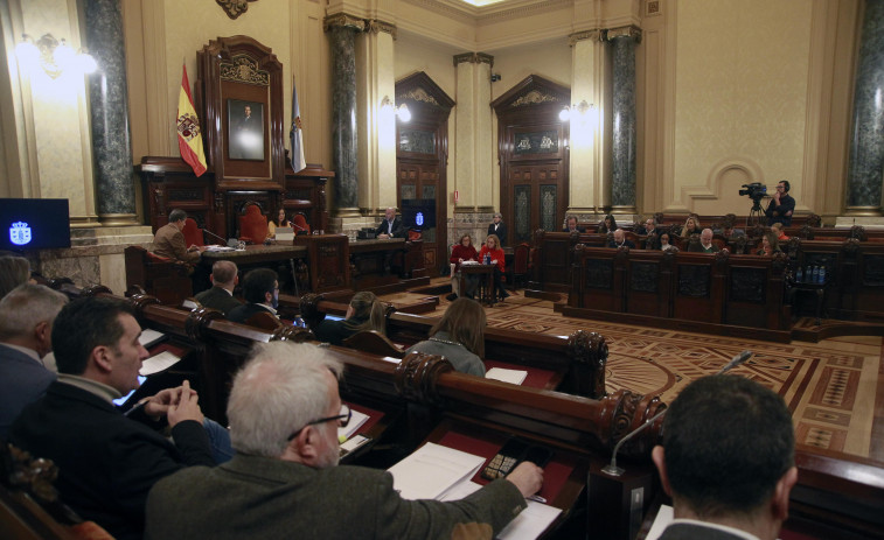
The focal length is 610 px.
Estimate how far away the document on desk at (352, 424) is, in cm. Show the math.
Endpoints: (360, 412), (342, 442)
Physical size: about 12.4 cm
Apparent size = sqrt((360 - 342)^2 + (442 - 412)^2) = 35 px
Distance = focal length * physical size / apparent size = 610 * 12.4 / 35 = 216.1 cm
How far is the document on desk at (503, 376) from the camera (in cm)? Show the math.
Endpoints: (485, 373), (525, 378)
Physical size: about 19.8 cm
Apparent size = sqrt((525 - 485)^2 + (378 - 373)^2) = 40 px
Distance = focal length * physical size / apparent size = 610 * 19.8 / 40 = 301.9 cm
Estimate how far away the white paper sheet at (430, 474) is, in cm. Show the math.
Endpoints: (401, 496), (467, 452)
Physical size: about 22.0 cm
Apparent size = sqrt((467 - 401)^2 + (496 - 452)^2) = 79 px
Distance = focal length * physical size / apparent size = 610 * 22.0 / 79 = 169.9 cm
